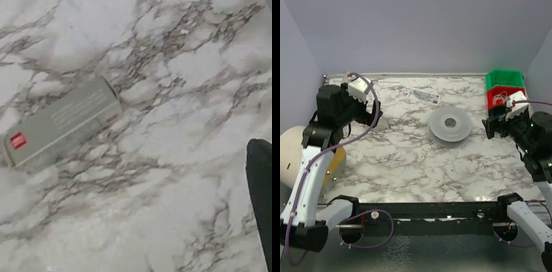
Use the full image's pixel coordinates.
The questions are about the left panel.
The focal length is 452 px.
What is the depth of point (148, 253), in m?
0.430
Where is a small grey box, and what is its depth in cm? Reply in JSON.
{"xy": [61, 122], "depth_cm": 41.7}
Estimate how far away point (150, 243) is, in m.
0.432
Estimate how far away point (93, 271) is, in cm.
42.9
